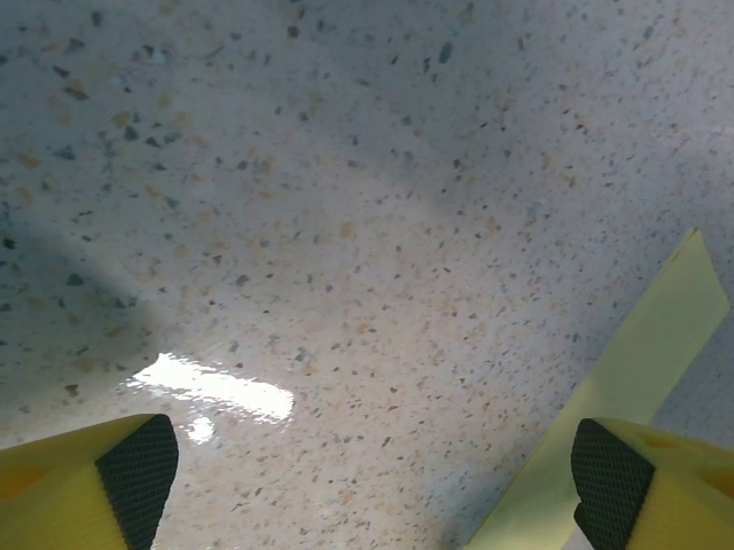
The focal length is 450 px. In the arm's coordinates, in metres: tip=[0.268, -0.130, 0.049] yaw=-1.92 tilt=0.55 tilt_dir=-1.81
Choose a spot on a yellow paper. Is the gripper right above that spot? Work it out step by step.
Yellow paper: pixel (679, 312)
Where the gripper would land: (299, 348)
Offset right in the picture ≈ 0.212 m
Offset up in the picture ≈ -0.046 m (measured in the arm's xy plane; from this camera angle, the point appears above the landing spot)
Picture right, in the arm's axes = (cos(yaw), sin(yaw)) = (cos(-1.92), sin(-1.92)) = (-0.342, -0.940)
Picture up, in the arm's axes = (-sin(yaw), cos(yaw)) = (0.940, -0.342)
Move = offset right * picture right + offset up * picture up = 0.212 * (-0.342, -0.940) + (-0.046) * (0.940, -0.342) = (-0.116, -0.184) m
Target = tip + move = (0.268, -0.130) + (-0.116, -0.184) = (0.152, -0.314) m
Length of the move = sqrt((-0.116)^2 + (-0.184)^2) = 0.218 m
Lined up (within 0.02 m)? 0.218 >= 0.02, so no
